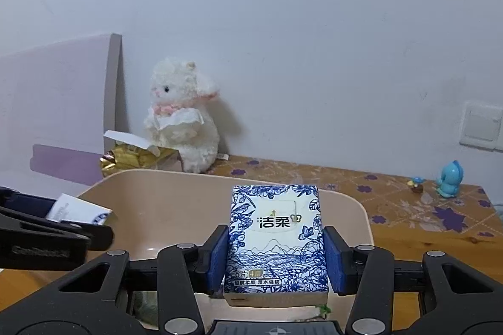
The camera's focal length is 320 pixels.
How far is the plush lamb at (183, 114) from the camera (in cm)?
61.9
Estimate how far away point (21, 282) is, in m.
0.300
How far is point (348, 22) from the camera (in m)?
0.552
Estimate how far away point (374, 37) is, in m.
0.550
